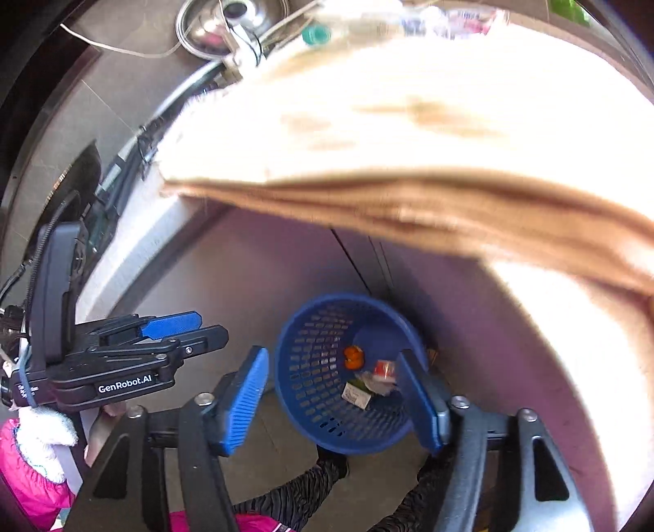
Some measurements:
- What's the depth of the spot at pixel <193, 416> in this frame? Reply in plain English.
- Roughly 0.066 metres from the viewpoint.
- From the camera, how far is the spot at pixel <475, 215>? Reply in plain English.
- Estimated at 0.087 metres.
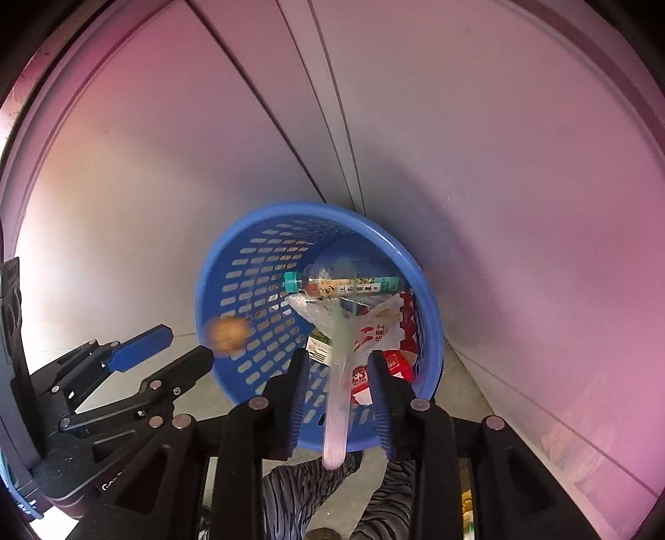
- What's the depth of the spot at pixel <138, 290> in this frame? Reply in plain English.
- Roughly 0.282 metres from the viewpoint.
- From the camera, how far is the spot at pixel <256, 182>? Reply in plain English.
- Estimated at 0.280 metres.
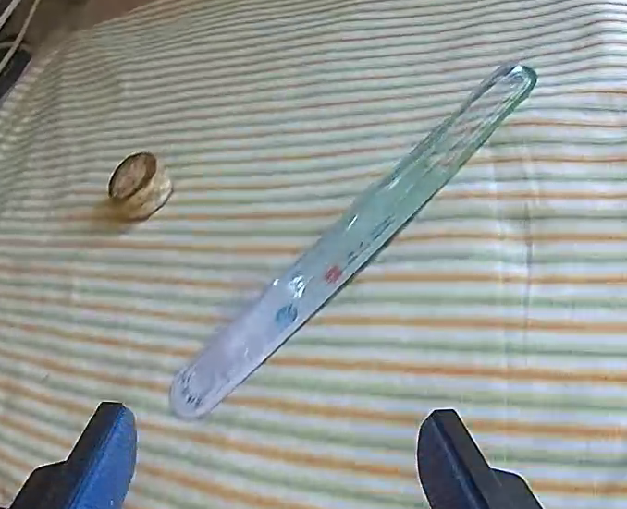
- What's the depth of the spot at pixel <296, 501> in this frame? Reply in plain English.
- Roughly 0.190 metres from the viewpoint.
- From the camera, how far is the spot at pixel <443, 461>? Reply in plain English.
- Estimated at 0.098 metres.
